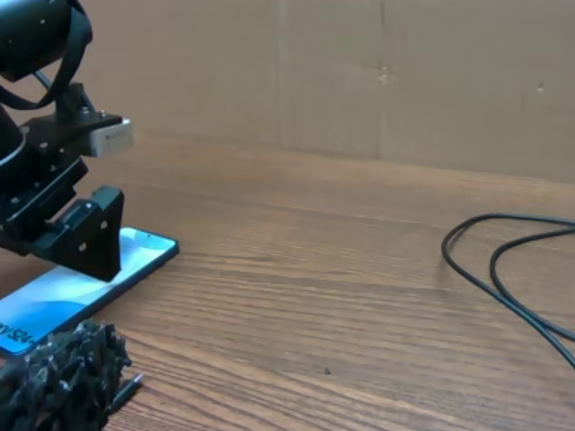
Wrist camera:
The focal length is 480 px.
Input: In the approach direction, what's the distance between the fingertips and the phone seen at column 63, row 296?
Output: 23.5 centimeters.
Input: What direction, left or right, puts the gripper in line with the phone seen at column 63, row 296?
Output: Left.
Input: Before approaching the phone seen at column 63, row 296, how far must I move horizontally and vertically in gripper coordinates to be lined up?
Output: Left 23.8 centimeters, down 17.9 centimeters.
